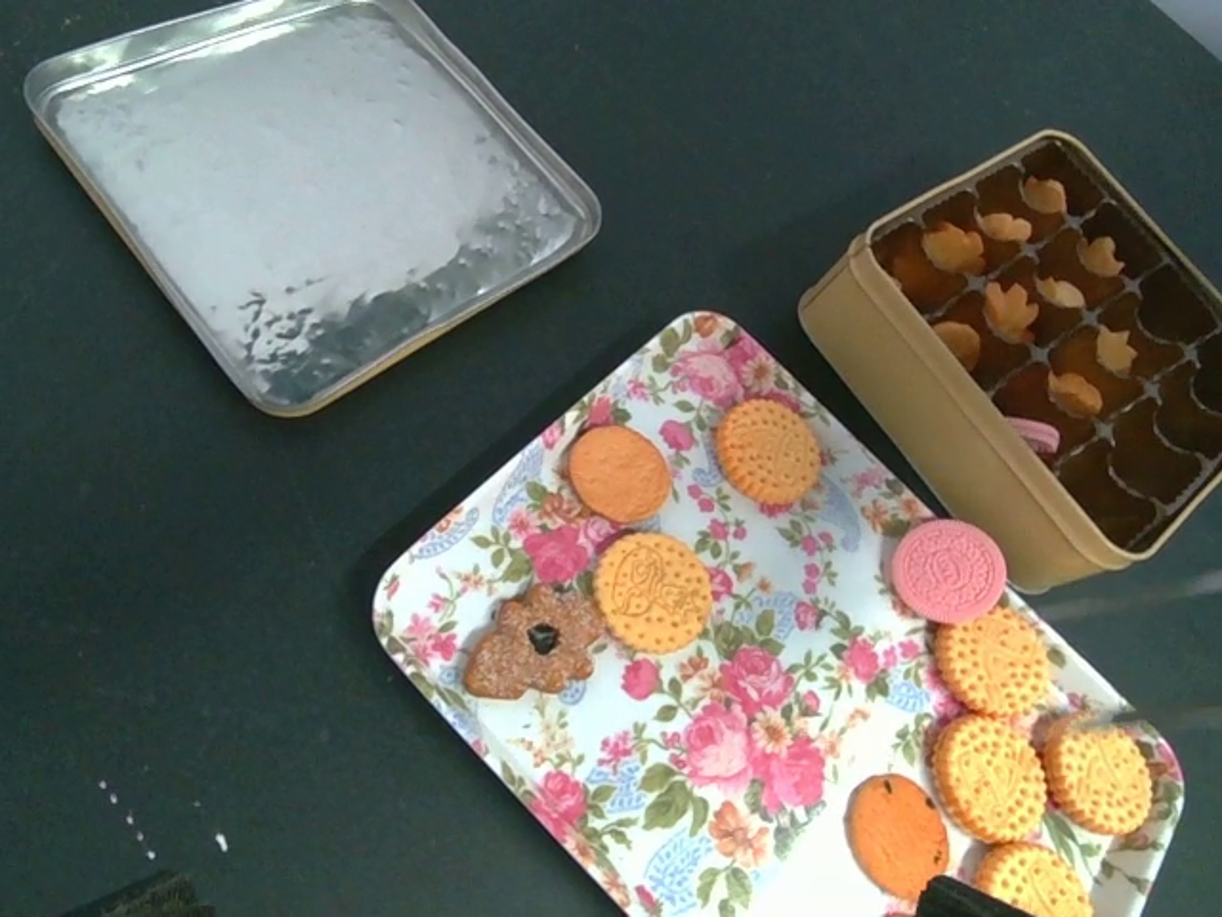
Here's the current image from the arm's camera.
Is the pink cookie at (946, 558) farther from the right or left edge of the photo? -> Left
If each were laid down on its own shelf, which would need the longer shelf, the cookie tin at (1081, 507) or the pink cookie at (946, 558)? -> The cookie tin
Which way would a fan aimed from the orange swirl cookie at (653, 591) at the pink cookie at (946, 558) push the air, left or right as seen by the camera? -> Right
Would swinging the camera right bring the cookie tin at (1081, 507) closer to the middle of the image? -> Yes
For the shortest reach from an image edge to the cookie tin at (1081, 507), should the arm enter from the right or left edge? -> Right
